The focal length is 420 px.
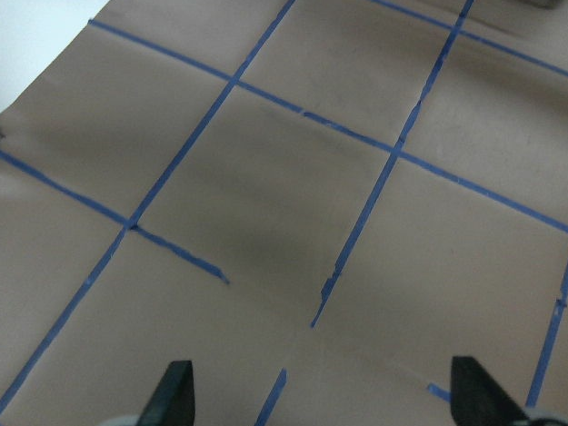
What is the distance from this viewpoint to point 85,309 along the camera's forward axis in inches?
18.07

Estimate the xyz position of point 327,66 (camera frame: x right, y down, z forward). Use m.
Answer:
(0.060, -0.202, 0.583)

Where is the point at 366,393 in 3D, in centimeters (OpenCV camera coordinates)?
(8.5, 18.6, 43.2)

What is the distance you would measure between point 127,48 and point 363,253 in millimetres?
429

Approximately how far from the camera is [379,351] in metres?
0.447

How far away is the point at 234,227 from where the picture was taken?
0.495m

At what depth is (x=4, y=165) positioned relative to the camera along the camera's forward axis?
0.522m

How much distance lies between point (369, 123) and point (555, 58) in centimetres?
29.5

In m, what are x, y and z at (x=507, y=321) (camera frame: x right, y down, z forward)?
(0.245, 0.120, 0.460)

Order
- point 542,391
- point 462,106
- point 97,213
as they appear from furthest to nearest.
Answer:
point 462,106, point 97,213, point 542,391

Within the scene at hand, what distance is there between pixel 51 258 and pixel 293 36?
42.8 cm

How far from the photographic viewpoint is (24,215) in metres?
0.498

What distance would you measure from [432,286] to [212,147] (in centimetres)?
31.2

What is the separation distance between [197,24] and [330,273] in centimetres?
40.6

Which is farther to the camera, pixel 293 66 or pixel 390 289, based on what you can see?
pixel 293 66

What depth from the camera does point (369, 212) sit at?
505 mm

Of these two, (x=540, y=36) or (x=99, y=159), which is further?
(x=540, y=36)

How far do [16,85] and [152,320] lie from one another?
37.3 cm

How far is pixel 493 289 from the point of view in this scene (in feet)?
1.551

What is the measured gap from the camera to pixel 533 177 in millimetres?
524

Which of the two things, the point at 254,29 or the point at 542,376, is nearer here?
the point at 542,376

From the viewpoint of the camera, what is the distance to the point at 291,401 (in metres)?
0.428

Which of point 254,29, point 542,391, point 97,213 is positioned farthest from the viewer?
point 254,29
